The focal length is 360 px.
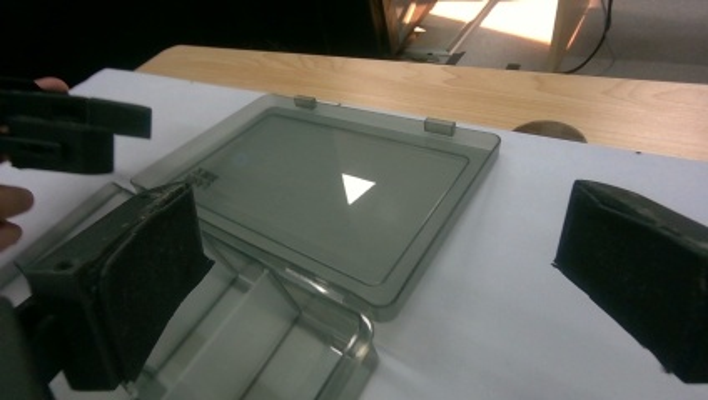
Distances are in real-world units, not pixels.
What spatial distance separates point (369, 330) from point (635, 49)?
175.1cm

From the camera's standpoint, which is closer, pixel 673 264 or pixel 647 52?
pixel 673 264

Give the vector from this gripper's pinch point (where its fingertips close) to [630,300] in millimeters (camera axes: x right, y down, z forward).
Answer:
(46, 13, -41)

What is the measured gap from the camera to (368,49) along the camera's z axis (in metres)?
1.415

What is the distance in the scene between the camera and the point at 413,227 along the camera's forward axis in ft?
0.659

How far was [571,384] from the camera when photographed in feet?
0.449

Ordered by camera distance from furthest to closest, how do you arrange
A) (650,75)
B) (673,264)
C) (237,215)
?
(650,75) → (237,215) → (673,264)

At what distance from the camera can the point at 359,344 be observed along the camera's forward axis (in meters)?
0.125

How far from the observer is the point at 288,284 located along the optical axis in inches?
5.82

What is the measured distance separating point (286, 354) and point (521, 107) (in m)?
0.242

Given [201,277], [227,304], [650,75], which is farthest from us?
[650,75]

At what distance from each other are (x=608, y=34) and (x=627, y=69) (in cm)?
26.6

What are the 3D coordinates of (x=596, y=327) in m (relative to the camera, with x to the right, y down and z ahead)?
(0.100, 0.052, 0.147)

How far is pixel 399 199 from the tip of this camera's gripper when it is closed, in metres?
0.107

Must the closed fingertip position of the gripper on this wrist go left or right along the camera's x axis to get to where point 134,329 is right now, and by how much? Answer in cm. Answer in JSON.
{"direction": "left", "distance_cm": 4.8}

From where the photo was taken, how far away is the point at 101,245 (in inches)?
2.40

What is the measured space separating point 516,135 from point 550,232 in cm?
7.6

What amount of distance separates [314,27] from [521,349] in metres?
1.330

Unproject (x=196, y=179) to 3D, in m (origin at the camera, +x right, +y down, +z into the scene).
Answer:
(-0.118, -0.015, 0.273)

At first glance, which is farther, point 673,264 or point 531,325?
point 531,325

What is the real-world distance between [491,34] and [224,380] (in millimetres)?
1876

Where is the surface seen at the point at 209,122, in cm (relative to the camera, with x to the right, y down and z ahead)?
(-13.3, -7.1, 33.4)

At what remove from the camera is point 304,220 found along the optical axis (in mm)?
224

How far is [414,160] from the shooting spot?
235mm

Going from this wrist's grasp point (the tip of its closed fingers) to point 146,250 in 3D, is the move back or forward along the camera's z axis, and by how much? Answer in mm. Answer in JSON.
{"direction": "back", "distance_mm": 44}

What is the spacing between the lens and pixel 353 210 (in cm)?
22.0

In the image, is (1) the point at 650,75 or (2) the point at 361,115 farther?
(1) the point at 650,75
